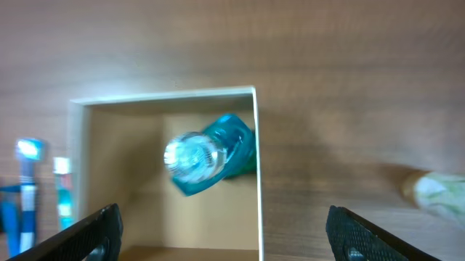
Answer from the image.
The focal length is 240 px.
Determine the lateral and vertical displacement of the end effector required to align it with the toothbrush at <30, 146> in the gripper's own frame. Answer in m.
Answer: The in-plane displacement from the gripper axis to the toothbrush at <30, 146> amounts to 0.310m left and 0.101m down.
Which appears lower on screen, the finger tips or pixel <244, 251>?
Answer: In the image, pixel <244, 251> appears lower than the finger tips.
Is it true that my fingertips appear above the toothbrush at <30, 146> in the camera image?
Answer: No.
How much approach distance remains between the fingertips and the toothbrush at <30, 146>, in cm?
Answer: The along-axis distance from the fingertips to the toothbrush at <30, 146> works out to 24.3cm.
